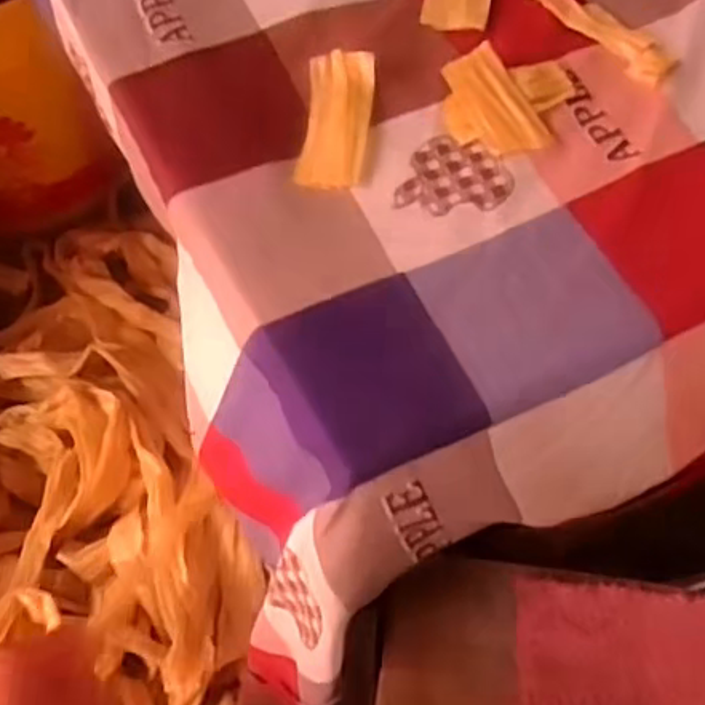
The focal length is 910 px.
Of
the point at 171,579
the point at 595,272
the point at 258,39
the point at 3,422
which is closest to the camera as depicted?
the point at 595,272

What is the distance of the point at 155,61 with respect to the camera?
0.411 metres

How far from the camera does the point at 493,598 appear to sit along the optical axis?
0.371 meters

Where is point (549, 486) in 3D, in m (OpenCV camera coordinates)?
(0.075, 0.051, 0.345)

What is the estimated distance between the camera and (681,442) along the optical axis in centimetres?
38.1

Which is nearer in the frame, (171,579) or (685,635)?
(685,635)

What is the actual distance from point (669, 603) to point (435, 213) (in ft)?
0.612

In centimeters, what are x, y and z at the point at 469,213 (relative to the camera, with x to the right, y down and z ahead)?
(4.7, -5.5, 36.8)

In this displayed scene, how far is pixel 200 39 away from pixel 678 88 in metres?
0.215

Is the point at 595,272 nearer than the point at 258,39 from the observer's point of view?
Yes

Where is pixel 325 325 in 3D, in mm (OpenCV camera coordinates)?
(-10, -10, 330)

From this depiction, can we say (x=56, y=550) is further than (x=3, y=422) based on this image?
No

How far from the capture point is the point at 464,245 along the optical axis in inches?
14.14

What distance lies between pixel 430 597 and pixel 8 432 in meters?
0.431

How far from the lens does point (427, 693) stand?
13.87 inches

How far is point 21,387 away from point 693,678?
1.896ft

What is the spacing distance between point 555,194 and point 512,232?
0.091 feet

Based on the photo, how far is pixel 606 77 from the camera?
1.352 ft

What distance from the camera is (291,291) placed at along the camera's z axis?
1.132ft

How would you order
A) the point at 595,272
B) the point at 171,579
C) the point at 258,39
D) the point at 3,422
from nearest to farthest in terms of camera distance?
the point at 595,272
the point at 258,39
the point at 171,579
the point at 3,422

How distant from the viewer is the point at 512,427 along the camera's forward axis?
0.327 m

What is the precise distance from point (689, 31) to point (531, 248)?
6.23 inches

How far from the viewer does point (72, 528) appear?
61.6 centimetres
